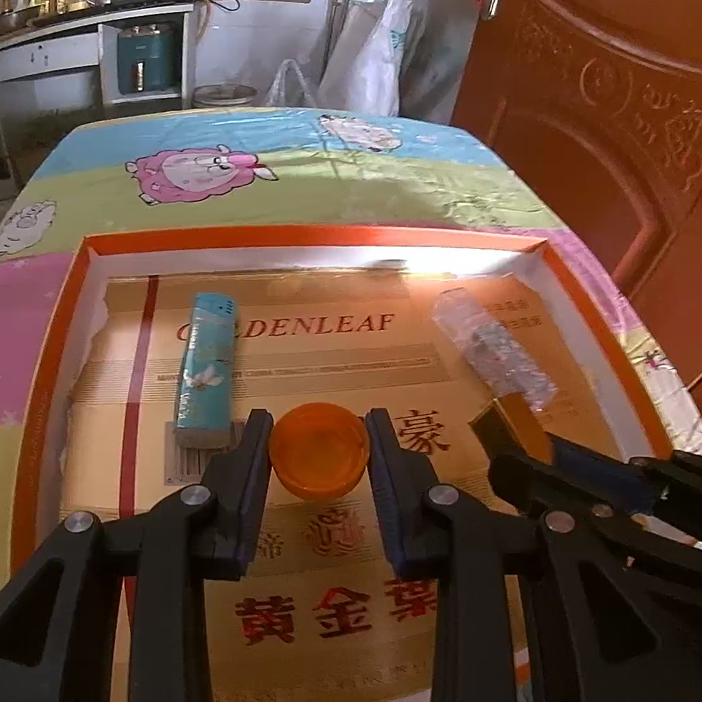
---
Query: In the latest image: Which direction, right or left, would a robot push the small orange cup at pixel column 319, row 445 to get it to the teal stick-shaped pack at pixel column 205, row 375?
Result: left
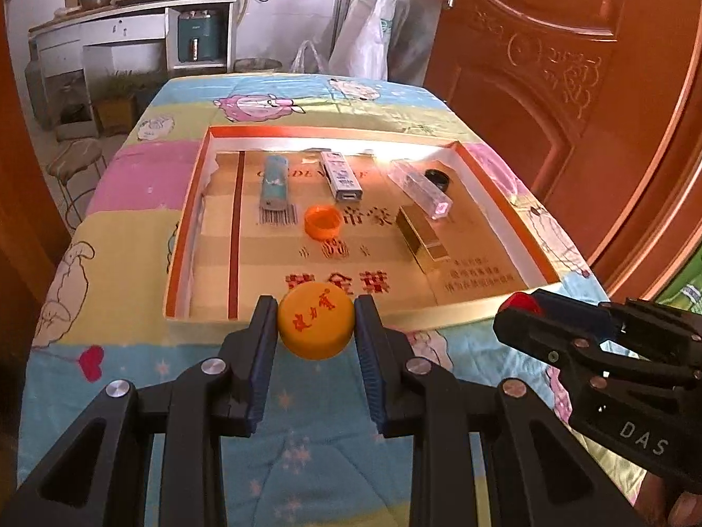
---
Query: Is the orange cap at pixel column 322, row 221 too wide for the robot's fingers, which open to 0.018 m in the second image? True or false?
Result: true
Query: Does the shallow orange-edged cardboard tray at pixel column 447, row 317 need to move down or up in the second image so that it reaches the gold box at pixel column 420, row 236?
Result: up
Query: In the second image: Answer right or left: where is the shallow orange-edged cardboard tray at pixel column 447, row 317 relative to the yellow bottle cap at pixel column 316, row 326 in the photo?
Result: right
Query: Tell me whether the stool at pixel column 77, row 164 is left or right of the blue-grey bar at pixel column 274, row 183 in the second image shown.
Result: left
